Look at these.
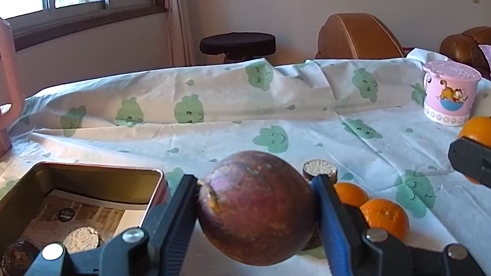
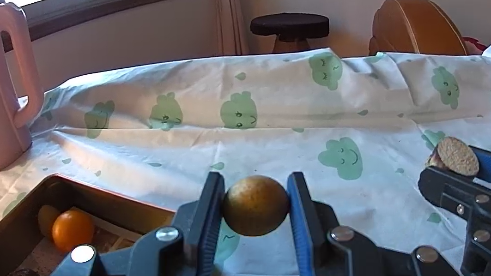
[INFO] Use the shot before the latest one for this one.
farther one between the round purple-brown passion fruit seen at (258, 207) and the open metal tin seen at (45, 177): The open metal tin.
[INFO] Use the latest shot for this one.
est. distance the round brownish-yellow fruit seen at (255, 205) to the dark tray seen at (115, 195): 0.12 meters.
